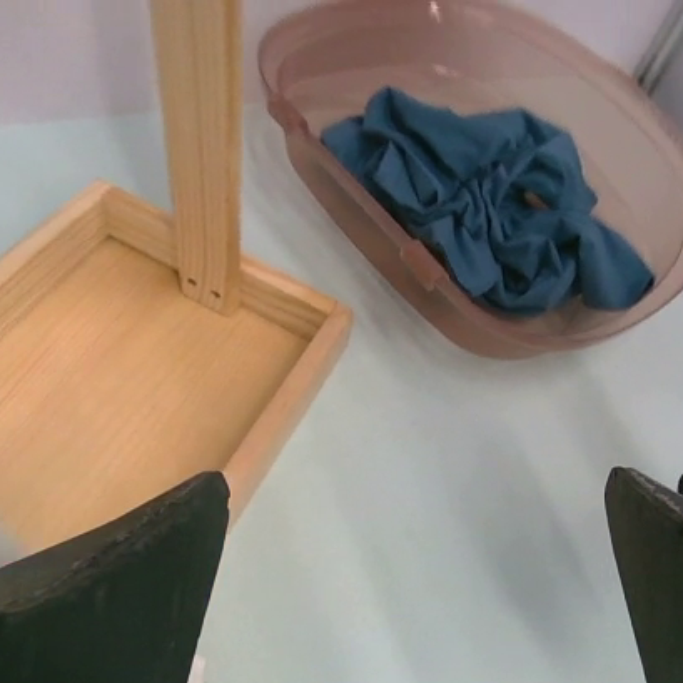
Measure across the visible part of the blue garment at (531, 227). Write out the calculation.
True size ≈ 29.0 cm
Edges: (395, 89), (610, 308)
Apparent size = sqrt((610 - 395)^2 + (308 - 89)^2) = 307 px
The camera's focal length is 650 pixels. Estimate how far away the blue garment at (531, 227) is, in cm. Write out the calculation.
Depth = focal length * true size / apparent size = 650 * 29.0 / 307 = 61.4 cm
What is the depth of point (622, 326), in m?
0.51
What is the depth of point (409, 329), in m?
0.59
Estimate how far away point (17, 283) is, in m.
0.48
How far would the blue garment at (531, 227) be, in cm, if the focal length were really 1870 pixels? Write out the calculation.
Depth = focal length * true size / apparent size = 1870 * 29.0 / 307 = 176.6 cm
